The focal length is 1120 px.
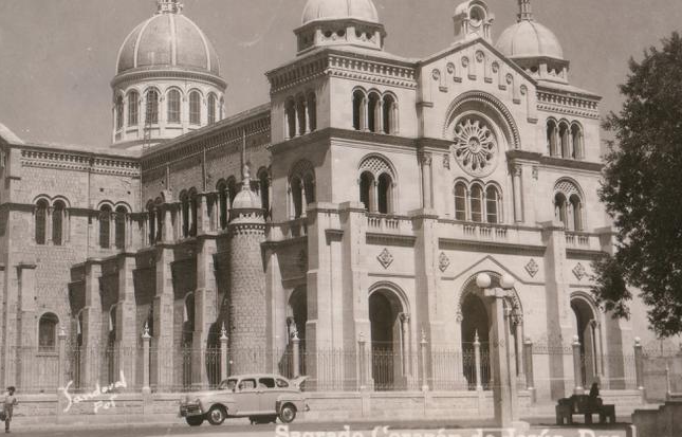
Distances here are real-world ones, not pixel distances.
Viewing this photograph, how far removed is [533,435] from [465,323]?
25.0 m

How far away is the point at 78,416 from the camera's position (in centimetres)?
3586

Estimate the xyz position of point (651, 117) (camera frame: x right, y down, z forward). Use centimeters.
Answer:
(882, -285, 3178)

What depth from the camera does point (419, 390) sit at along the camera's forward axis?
1561 inches

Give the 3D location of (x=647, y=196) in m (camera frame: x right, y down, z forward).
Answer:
(8.84, -0.64, 32.31)

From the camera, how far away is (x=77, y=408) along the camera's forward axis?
119ft

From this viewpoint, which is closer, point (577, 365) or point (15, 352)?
point (577, 365)

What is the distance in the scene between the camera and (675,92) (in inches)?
1185

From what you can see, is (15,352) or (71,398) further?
(15,352)

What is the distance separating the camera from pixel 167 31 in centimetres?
7302

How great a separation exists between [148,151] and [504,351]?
4000 cm

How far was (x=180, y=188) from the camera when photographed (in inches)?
2292

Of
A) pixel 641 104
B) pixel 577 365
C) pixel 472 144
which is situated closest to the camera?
pixel 641 104

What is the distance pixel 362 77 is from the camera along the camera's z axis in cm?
4579

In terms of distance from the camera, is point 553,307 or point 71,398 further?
point 553,307

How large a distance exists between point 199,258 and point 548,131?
17.4m

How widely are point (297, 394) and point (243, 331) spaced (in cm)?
1089

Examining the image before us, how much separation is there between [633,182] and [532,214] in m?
17.3

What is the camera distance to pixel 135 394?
37.6 meters

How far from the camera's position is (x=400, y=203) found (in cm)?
4619

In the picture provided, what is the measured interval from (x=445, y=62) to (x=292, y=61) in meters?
6.67

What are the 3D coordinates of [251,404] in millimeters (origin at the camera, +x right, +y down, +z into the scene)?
(-2725, 5644, 34203)

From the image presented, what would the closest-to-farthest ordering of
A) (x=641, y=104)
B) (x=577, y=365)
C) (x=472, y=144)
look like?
(x=641, y=104)
(x=577, y=365)
(x=472, y=144)
